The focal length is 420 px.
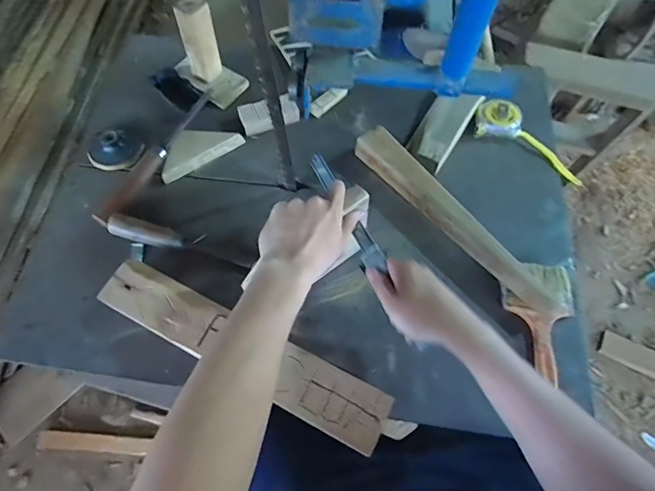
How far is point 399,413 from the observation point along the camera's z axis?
0.541 meters

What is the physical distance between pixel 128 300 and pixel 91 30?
1.497 metres

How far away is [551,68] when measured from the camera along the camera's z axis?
44.38 inches

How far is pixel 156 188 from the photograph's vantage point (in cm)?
64.2

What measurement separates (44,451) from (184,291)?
0.948 meters

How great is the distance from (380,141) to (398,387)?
362 millimetres

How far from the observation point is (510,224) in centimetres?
67.5

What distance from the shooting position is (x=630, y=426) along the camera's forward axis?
1.252m

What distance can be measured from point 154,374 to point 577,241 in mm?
1485

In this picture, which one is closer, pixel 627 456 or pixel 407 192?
pixel 627 456

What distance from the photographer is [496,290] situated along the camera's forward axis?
23.75 inches

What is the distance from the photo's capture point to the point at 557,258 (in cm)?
62.9

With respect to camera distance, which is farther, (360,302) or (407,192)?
(407,192)

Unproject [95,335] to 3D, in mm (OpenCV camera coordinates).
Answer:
(-320, 124, 563)

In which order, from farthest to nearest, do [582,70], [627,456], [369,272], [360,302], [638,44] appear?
[638,44] → [582,70] → [360,302] → [369,272] → [627,456]

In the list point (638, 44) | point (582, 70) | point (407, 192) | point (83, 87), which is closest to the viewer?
point (407, 192)

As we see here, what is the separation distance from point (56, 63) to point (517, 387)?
1714 mm

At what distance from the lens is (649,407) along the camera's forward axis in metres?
1.272

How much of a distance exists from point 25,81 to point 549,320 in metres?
1.611

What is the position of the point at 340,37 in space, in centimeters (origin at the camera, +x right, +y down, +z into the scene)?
(1.3, -22.1, 45.0)

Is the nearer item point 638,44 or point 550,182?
point 550,182

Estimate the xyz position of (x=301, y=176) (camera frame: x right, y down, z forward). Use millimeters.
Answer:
(-44, -114, 696)

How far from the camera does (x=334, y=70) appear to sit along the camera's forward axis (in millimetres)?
456
